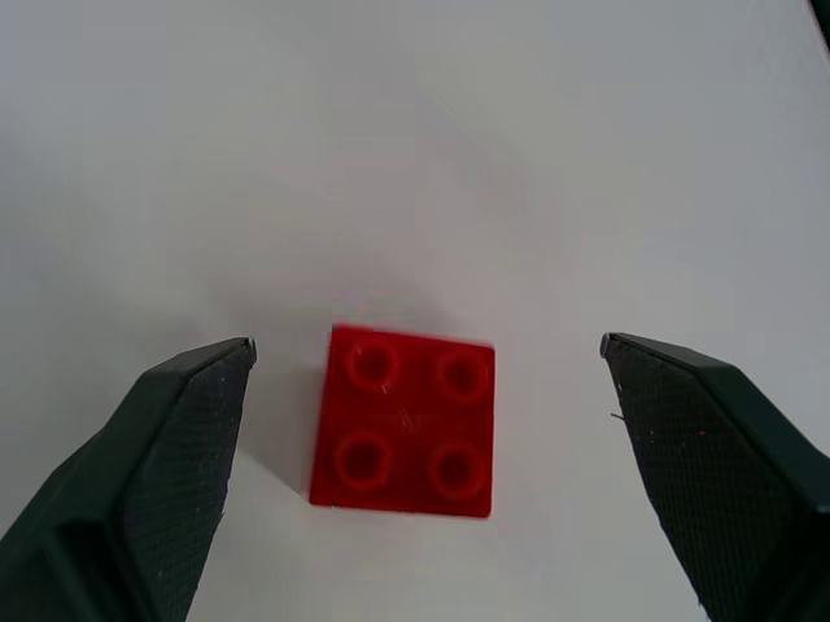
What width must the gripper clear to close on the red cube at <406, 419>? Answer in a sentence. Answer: The estimated width of the red cube at <406, 419> is 3.3 cm.
